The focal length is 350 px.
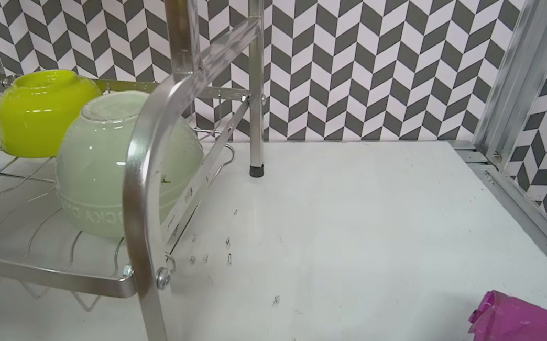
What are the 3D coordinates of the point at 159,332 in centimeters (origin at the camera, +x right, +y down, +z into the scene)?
(-5.6, 7.5, 16.3)

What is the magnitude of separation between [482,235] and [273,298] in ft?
0.681

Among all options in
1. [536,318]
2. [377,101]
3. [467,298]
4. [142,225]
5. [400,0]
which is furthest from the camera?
[377,101]

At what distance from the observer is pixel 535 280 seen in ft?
1.030

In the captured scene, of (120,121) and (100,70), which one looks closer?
(120,121)

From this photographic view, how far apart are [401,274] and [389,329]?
0.055 meters

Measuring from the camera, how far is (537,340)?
7.63 inches

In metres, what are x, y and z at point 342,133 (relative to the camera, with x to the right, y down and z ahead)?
(0.087, -0.046, 0.496)

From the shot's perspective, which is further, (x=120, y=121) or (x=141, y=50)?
(x=141, y=50)

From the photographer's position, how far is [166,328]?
163 mm

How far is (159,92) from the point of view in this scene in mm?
154

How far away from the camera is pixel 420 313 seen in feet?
0.886

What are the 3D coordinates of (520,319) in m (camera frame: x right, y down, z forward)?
(0.123, 0.072, 0.205)

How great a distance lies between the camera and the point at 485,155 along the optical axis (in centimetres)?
50.7

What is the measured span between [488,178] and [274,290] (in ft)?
1.053

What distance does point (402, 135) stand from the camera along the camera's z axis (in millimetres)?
505

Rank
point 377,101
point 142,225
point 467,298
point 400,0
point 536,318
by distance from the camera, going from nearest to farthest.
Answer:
point 142,225 < point 536,318 < point 467,298 < point 400,0 < point 377,101

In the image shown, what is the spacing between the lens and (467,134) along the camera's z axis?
1.690ft

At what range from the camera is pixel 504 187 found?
457 millimetres

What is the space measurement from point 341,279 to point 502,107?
13.06 inches

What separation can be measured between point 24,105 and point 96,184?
0.140 meters

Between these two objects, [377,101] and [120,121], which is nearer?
[120,121]

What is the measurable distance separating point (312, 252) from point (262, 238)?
0.043 m
